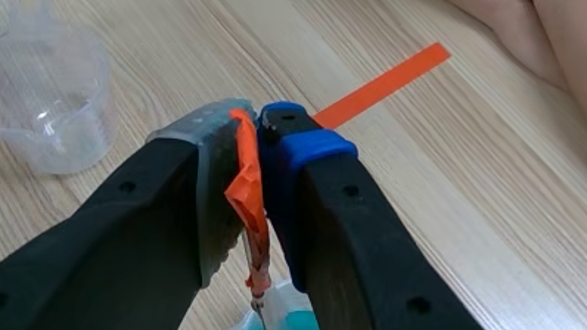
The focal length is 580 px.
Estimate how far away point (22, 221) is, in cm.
42.4
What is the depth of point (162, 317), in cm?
9.5
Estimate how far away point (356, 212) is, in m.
0.08
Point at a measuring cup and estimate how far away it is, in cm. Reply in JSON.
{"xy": [36, 84], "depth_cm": 45.3}
